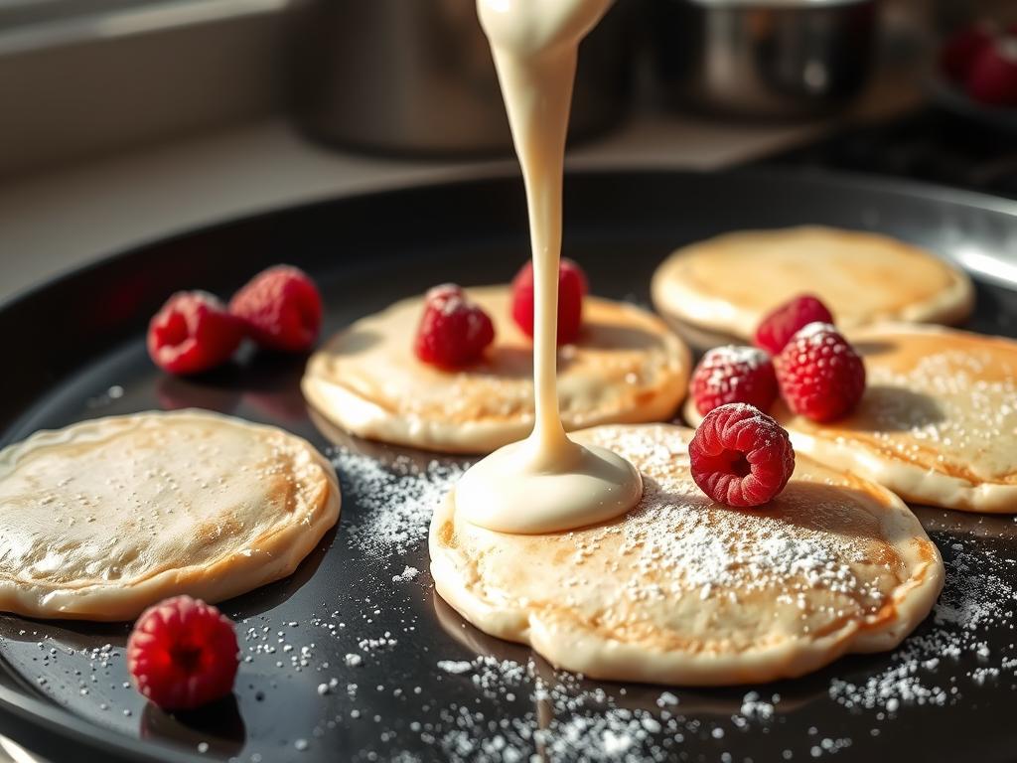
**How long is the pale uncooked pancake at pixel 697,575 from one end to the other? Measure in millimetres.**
close to 96 millimetres

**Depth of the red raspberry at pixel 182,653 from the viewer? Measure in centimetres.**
That's 34.5 centimetres.

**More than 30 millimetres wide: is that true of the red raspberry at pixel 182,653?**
No

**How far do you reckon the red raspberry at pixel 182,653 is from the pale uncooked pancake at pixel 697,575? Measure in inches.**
Around 3.8 inches.

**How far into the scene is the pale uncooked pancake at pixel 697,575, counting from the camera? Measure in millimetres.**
The depth is 365 millimetres.

